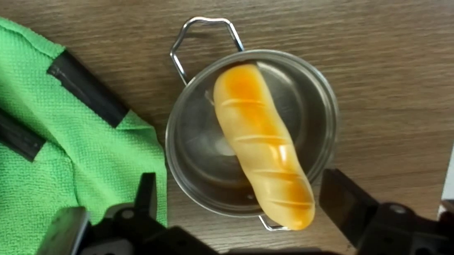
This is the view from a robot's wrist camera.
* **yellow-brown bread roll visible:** Y
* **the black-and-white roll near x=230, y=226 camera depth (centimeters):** not in view
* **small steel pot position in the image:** x=189, y=165
